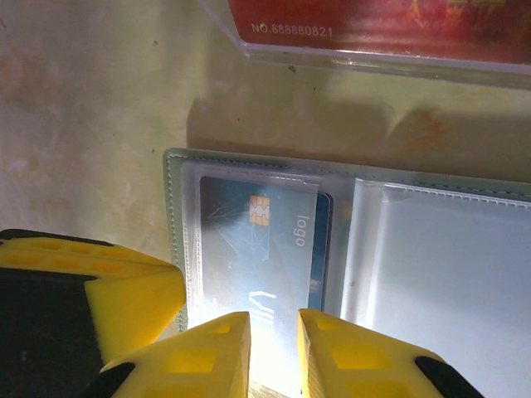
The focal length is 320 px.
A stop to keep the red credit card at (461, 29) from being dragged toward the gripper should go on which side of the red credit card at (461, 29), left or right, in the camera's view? left
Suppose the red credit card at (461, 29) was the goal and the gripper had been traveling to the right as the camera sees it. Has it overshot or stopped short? stopped short
